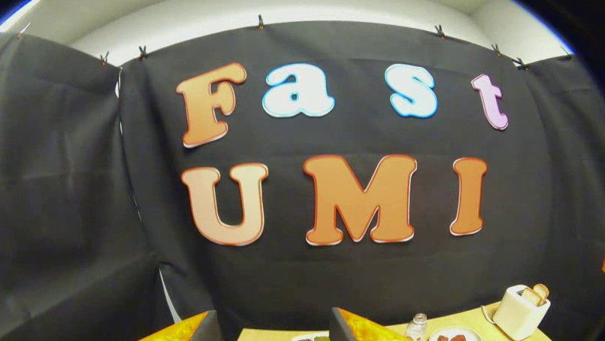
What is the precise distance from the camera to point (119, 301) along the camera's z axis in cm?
48.8

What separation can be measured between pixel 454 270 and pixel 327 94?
0.82 meters

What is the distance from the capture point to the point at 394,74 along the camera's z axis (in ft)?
2.34

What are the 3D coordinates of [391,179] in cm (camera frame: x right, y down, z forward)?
(27.4, 2.2, 70.1)

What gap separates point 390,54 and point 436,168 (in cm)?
46.2

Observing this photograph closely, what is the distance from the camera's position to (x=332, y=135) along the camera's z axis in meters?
0.70

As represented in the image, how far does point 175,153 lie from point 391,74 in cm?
76.8

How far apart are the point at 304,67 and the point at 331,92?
132 mm

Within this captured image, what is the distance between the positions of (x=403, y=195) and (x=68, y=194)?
3.289 feet

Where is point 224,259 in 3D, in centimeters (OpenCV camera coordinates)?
(-25.5, 32.7, 70.6)

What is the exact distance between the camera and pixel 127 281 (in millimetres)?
560

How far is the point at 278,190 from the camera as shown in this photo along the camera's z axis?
0.70 m

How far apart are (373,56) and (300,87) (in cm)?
29.7

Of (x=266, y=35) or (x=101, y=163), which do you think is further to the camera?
(x=266, y=35)

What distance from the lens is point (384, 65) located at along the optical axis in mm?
716

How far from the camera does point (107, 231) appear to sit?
55.2 centimetres

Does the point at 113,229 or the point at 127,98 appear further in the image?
the point at 127,98

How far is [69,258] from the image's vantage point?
37.1 cm

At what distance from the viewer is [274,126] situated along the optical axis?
704 mm

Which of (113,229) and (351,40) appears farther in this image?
(351,40)

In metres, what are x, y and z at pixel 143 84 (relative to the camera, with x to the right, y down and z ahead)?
(-0.561, -0.399, 0.705)
